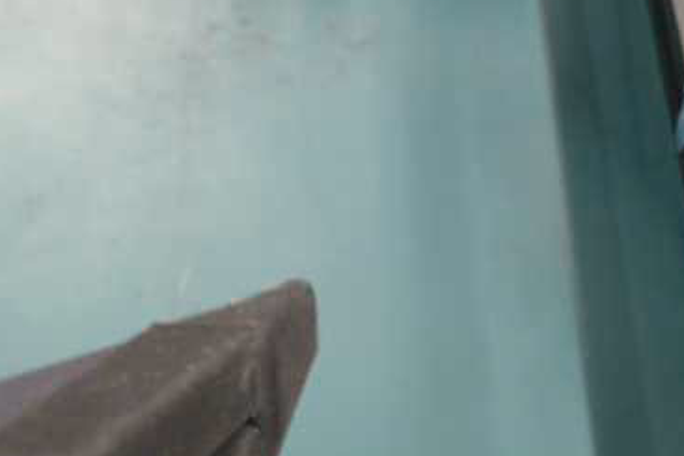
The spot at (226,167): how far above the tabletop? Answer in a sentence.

It's 0.0 cm up.

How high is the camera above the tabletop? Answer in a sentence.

It's 23.7 cm up.

